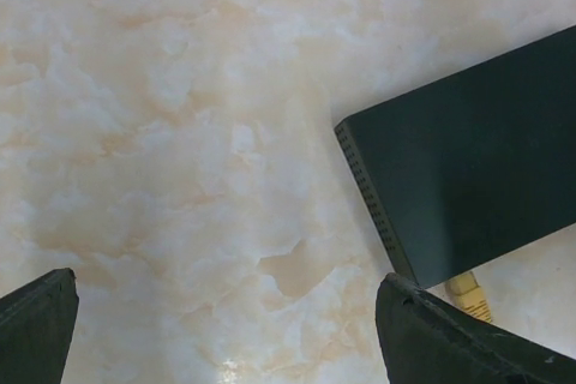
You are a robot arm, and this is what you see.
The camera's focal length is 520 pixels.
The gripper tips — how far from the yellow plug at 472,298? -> about 18.6 cm
